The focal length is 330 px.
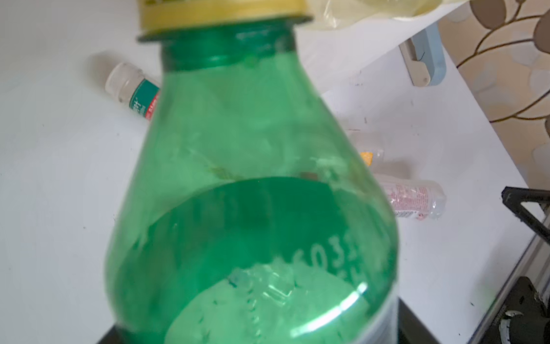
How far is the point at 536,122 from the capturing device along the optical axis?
655 mm

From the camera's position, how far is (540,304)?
0.58 meters

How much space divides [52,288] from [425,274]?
47.2 centimetres

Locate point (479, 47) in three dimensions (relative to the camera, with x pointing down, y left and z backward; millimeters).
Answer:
(-247, -429, -665)

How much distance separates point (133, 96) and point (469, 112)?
0.61 metres

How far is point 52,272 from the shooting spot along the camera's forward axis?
0.32 m

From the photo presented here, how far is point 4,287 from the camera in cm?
30.2

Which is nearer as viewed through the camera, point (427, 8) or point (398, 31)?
point (427, 8)

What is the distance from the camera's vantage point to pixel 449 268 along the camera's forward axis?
1.735 feet

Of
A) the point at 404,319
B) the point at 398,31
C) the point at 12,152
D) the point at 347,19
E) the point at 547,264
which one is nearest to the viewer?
the point at 404,319

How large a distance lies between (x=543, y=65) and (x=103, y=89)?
0.75m

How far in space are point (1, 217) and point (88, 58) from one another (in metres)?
0.18

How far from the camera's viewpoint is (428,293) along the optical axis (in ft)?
1.65

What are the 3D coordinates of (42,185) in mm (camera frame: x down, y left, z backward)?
(11, 233, -326)

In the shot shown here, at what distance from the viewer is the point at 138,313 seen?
0.06m

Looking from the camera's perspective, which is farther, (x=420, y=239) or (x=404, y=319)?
(x=420, y=239)

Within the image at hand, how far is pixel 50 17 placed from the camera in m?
0.35

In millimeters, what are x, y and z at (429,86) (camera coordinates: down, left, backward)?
(-153, -288, -603)

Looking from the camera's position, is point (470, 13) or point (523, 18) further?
point (470, 13)

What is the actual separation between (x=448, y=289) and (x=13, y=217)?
56.1 centimetres

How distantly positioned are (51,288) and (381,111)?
1.597 feet

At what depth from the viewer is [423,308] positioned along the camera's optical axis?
0.49 m

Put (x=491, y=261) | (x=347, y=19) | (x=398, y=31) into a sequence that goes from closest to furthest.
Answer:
(x=347, y=19), (x=398, y=31), (x=491, y=261)
